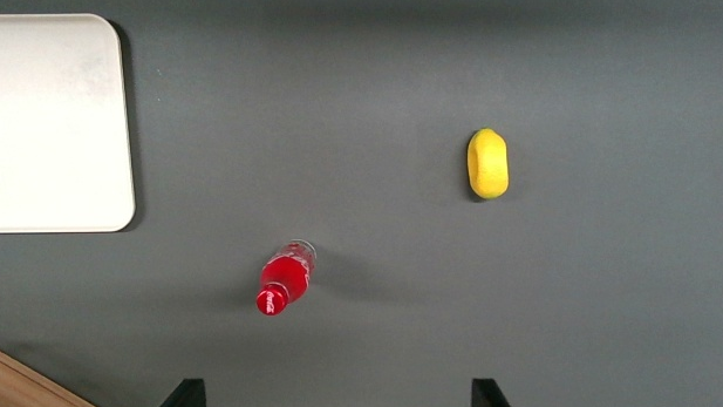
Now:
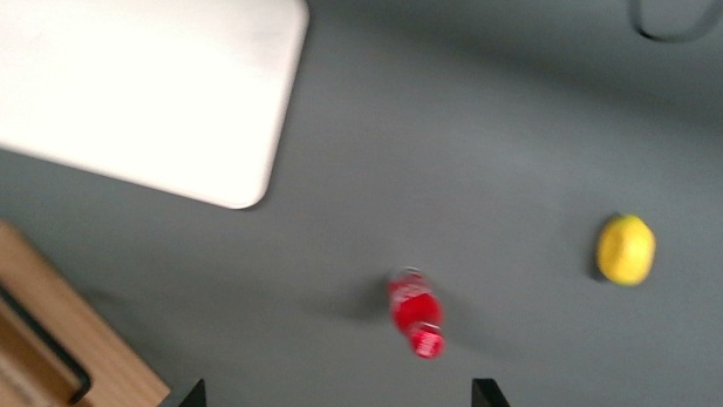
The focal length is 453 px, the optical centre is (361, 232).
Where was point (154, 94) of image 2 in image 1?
[9, 147]
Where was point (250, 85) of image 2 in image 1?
[92, 113]
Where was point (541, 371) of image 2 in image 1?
[453, 302]
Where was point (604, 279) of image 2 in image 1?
[479, 198]
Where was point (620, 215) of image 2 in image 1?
[475, 131]
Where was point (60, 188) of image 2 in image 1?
out of view
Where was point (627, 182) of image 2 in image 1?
[473, 98]
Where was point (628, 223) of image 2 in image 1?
[481, 137]
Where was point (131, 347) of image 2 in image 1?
[66, 386]
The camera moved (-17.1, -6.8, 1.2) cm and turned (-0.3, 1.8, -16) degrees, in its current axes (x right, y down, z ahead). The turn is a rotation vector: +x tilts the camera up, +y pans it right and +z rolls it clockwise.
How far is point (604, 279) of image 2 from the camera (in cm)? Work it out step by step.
In image 1: (479, 198)
Lens distortion: small
Without the rotation = (479, 198) rotated by (0.3, -1.8, 16) degrees = (469, 228)
Shift in x = 469 − 604 = -135 px
Pixels from centre = 469 − 361 = 108 px
Depth = (focal length × move right − pixels from centre × move ahead) ÷ shift = (453 × (-17.1) − 108 × 1.2) ÷ (-135) = (-7746.3 − 129.6) ÷ (-135) = -7875.9 ÷ (-135) = 58.3 cm
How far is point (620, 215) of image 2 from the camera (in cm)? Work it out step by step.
In image 1: (475, 131)
Lens distortion: small
Without the rotation = (475, 131) rotated by (0.3, -1.8, 16) degrees = (484, 163)
Shift in x = 484 − 620 = -136 px
Pixels from centre = 484 − 361 = 123 px
Depth = (focal length × move right − pixels from centre × move ahead) ÷ shift = (453 × (-17.1) − 123 × 1.2) ÷ (-136) = (-7746.3 − 147.6) ÷ (-136) = -7893.9 ÷ (-136) = 58.0 cm
